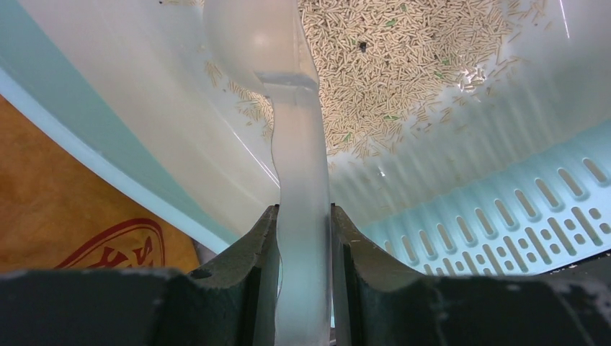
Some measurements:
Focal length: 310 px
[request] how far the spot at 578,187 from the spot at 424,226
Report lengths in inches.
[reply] ~3.6 in
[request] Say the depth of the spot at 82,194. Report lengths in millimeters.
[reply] Approximately 233 mm.
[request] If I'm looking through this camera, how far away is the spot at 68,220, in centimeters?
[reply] The depth is 22.2 cm.
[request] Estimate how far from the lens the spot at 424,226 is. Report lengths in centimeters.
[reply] Looks like 22.0 cm.
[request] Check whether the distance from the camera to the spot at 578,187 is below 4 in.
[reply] No.
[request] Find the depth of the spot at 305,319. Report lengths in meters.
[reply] 0.111 m or so.
